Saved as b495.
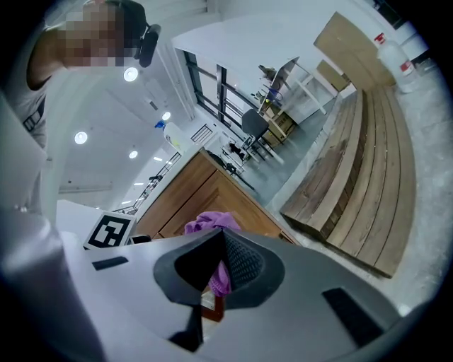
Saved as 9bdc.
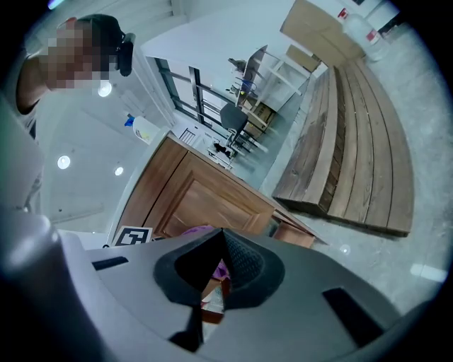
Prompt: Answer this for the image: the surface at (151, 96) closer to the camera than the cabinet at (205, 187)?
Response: no

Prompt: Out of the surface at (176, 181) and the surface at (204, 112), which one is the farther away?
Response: surface at (204, 112)

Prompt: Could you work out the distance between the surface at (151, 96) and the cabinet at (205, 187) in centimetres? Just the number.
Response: 577.9

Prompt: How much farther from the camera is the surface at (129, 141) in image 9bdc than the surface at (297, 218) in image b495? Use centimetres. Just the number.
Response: 333.8

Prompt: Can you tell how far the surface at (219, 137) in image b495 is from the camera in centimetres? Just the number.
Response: 579.5

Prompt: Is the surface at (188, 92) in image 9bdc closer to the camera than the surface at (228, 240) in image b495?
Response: no

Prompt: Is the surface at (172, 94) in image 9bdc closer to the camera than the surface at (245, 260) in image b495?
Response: no

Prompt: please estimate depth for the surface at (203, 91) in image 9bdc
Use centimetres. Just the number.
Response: 303.9

